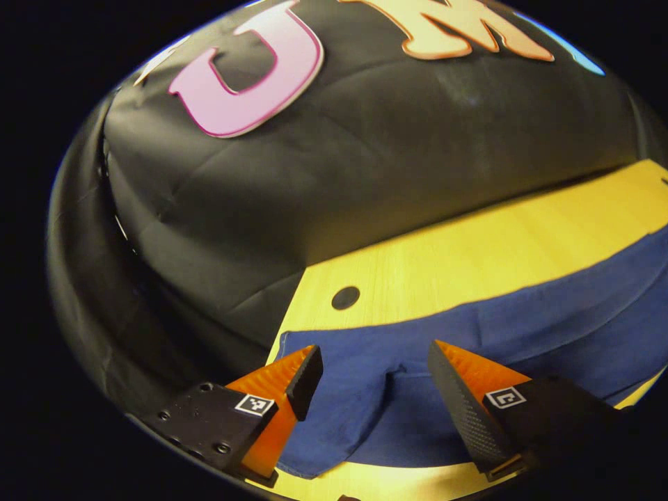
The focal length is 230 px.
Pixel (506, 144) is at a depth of 23.0 cm.
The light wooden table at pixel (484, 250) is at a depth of 28.2 cm.
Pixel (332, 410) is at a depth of 20.0 cm.
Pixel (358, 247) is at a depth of 47.8 cm.
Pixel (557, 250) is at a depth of 18.9 cm.
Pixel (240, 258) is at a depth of 53.2 cm.
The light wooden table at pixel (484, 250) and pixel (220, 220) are 53.0 cm apart.
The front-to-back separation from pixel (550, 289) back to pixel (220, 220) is 30.3 cm.
